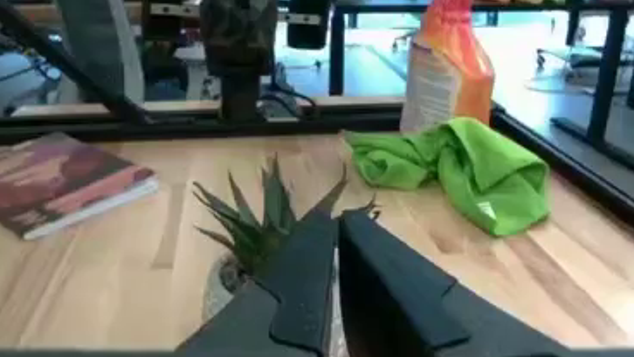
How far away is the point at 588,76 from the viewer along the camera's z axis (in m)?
3.814

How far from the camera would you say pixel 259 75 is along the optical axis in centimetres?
74.5

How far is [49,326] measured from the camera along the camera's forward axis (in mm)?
408

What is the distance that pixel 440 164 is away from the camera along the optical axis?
0.621 meters

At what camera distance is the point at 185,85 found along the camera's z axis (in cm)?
207.1

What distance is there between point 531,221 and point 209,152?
391mm

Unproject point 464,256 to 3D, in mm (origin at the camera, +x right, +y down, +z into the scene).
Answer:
(130, 68, 510)

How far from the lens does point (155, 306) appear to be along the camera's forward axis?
0.435 m

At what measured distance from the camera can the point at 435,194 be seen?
0.623 m

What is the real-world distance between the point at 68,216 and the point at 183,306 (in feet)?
0.613

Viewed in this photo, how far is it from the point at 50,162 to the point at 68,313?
29.1 centimetres

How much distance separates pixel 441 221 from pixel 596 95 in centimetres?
271.8

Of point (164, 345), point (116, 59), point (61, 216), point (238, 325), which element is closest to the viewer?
point (238, 325)

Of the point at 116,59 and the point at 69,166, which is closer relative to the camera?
the point at 69,166

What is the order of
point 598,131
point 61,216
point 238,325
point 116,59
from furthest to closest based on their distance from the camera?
1. point 598,131
2. point 116,59
3. point 61,216
4. point 238,325

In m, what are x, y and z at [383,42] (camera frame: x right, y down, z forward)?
(0.430, -0.893, 3.661)

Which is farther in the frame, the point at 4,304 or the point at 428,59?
the point at 428,59

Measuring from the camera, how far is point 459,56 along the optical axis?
25.83 inches

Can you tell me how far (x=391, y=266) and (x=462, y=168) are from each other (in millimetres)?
540

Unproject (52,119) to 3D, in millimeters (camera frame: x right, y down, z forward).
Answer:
(-372, -82, 771)

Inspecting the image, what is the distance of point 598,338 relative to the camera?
413mm

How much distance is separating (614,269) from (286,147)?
400 mm

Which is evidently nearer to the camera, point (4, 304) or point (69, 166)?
point (4, 304)
